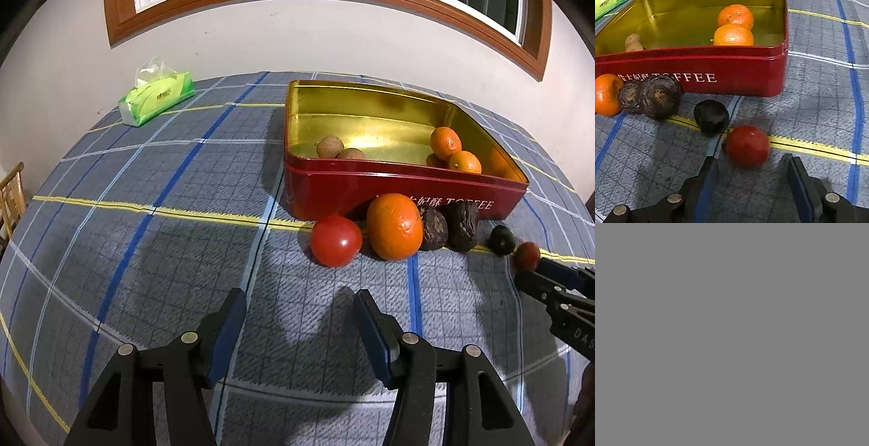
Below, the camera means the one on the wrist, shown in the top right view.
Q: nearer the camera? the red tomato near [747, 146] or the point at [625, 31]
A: red tomato near [747, 146]
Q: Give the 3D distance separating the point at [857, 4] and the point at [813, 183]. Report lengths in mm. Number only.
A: 365
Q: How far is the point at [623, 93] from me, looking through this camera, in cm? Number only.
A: 15.7
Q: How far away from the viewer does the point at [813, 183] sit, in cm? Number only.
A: 8.2
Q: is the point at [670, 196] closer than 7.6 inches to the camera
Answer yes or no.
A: Yes
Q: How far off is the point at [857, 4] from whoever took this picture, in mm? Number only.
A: 266
